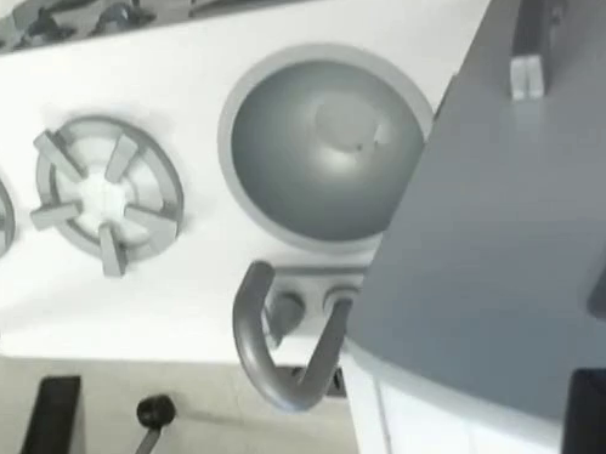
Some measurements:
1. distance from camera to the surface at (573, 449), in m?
0.167 m
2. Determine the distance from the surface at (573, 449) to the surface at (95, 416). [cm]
140.6 cm
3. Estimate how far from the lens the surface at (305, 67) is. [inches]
24.9 in
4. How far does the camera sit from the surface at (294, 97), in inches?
25.6 in
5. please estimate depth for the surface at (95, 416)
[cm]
148.3 cm
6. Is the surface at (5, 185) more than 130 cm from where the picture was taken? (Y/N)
N
